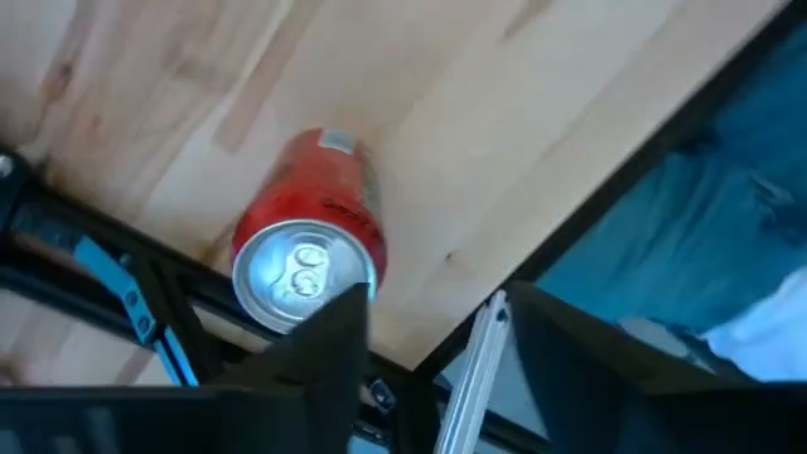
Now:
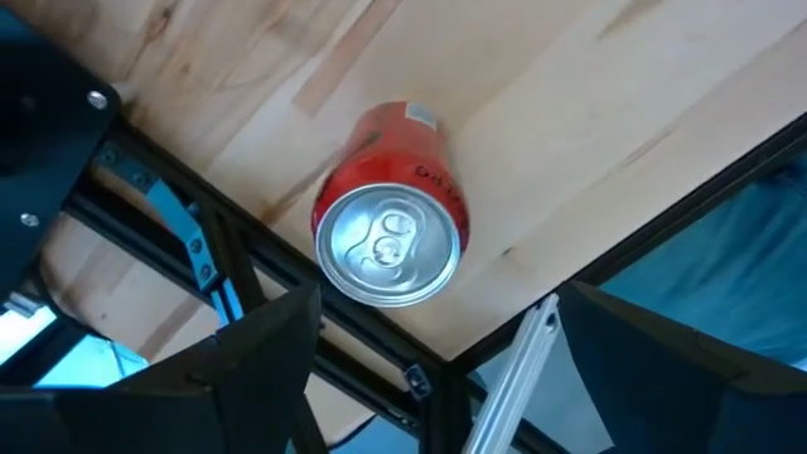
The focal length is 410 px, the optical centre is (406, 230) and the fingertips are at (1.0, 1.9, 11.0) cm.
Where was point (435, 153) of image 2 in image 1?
[348, 179]
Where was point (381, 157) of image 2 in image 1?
[288, 193]
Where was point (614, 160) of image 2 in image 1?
[531, 157]
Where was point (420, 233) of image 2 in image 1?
[334, 263]
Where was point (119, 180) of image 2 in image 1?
[41, 244]
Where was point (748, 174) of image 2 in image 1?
[655, 154]
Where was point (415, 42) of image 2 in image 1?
[323, 68]
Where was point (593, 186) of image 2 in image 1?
[516, 183]
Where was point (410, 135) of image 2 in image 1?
[321, 165]
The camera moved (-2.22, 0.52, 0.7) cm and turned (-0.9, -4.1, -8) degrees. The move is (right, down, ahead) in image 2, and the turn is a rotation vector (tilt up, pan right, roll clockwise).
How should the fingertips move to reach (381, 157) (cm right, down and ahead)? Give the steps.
Same point in image 1: (288, 193)
Lens distortion: small
Without the rotation = (288, 193) rotated by (0.9, 4.1, 8) degrees = (325, 173)
Shift in x = 325 - 381 = -56 px
Pixels from centre = 325 - 406 = -81 px
Depth = (focal length * move right - pixels from centre * move ahead) / shift = (410 * (-2.22) - (-81) * 0.7) / (-56) = (-910.2 - (-56.7)) / (-56) = -853.5 / (-56) = 15.2 cm
Right of the camera = (x - centre x) * depth / focal length = (381 - 406) * 15.2 / 410 = -0.9 cm
Down from the camera = (y - centre y) * depth / focal length = (157 - 230) * 15.2 / 410 = -2.7 cm
From the fingertips = (right, down, depth) - fingertips = (-0.9, -2.7, 15.2) - (1.0, 1.9, 11.0) = (-1.9, -4.6, 4.2) cm
Would the fingertips close on that exact spot? no
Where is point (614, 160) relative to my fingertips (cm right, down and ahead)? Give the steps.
Same point in image 1: (531, 157)
Lens distortion: small
Without the rotation = (531, 157) rotated by (0.9, 4.1, 8) degrees = (574, 169)
Shift in x = 574 - 614 = -40 px
Pixels from centre = 574 - 406 = 168 px
Depth = (focal length * move right - pixels from centre * move ahead) / shift = (410 * (-2.22) - 168 * 0.7) / (-40) = (-910.2 - 117.6) / (-40) = -1027.8 / (-40) = 25.7 cm
Right of the camera = (x - centre x) * depth / focal length = (614 - 406) * 25.7 / 410 = 13.0 cm
Down from the camera = (y - centre y) * depth / focal length = (160 - 230) * 25.7 / 410 = -4.4 cm
From the fingertips = (right, down, depth) - fingertips = (13.0, -4.4, 25.7) - (1.0, 1.9, 11.0) = (12.0, -6.3, 14.7) cm
Would the fingertips close on that exact spot? no
